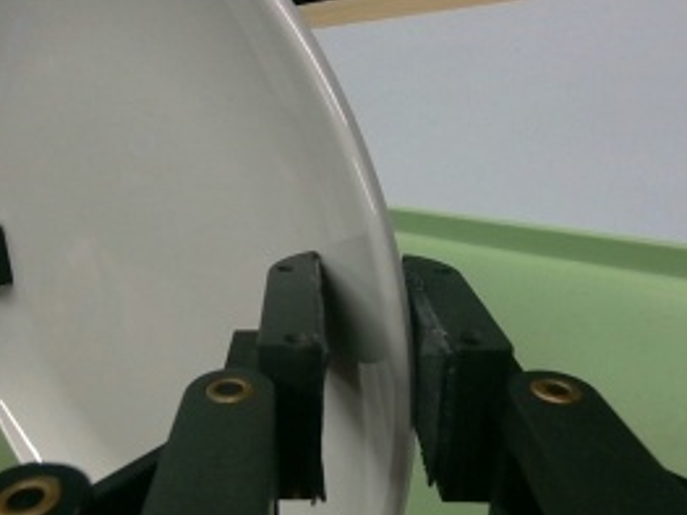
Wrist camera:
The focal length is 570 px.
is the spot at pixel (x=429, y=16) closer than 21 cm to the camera no
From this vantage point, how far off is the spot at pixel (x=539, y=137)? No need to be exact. about 31 cm
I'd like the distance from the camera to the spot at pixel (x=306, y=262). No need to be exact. about 9 cm
